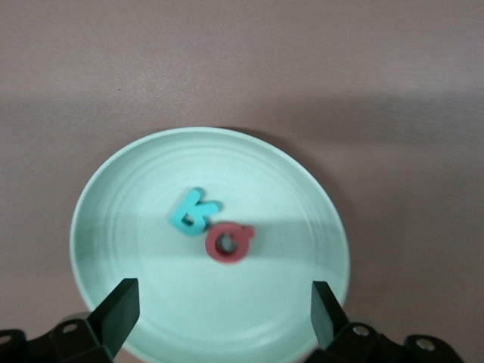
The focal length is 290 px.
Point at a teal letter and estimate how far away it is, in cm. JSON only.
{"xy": [193, 210], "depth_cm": 21.4}
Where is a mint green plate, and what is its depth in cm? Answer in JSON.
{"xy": [302, 189], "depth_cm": 19.7}
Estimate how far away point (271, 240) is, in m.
0.22
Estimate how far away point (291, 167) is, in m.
0.19
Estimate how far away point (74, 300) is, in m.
0.26
